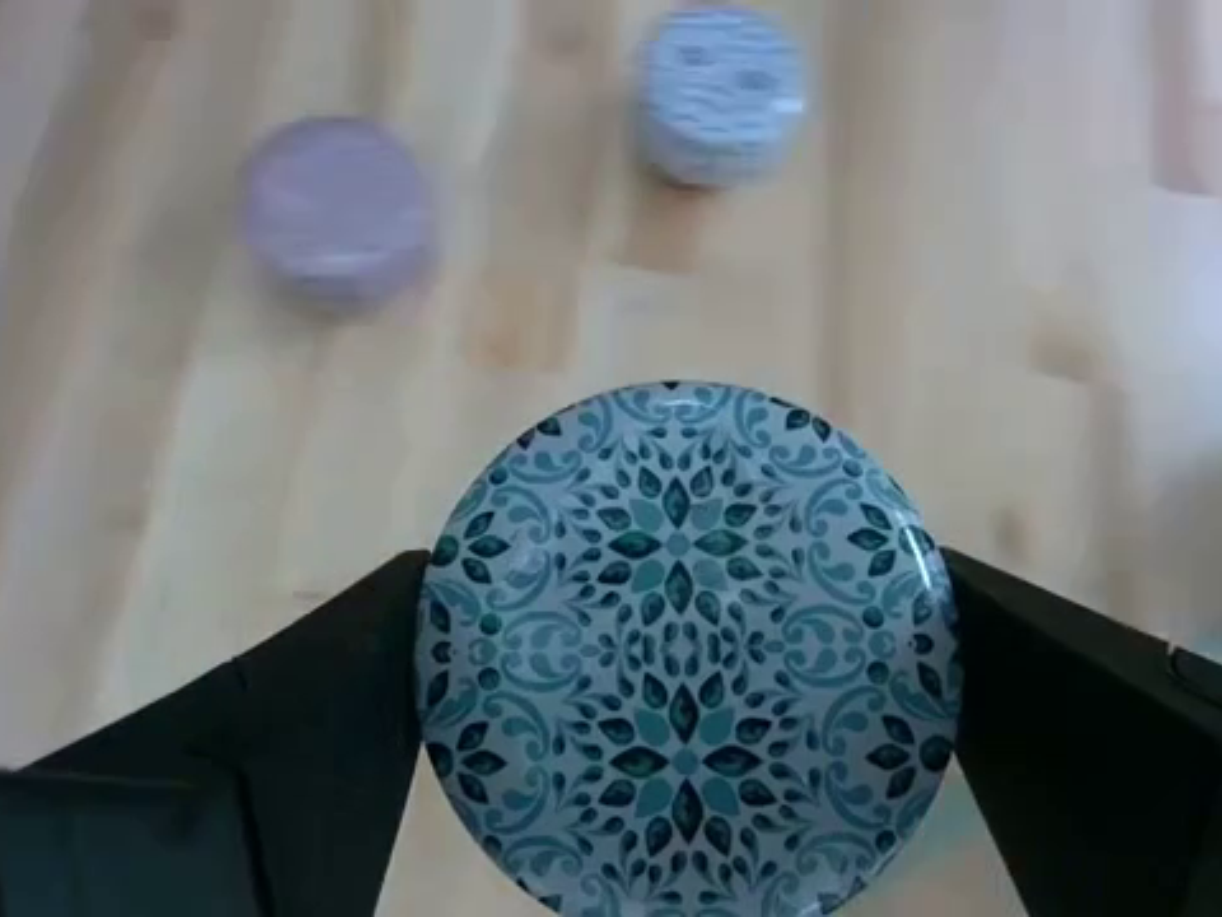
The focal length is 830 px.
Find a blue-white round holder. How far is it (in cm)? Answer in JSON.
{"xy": [724, 67], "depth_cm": 30.0}
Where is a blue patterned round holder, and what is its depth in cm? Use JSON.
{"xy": [688, 661], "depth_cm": 8.6}
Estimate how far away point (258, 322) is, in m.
0.302
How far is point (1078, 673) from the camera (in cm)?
7.5
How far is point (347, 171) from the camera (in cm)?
27.4
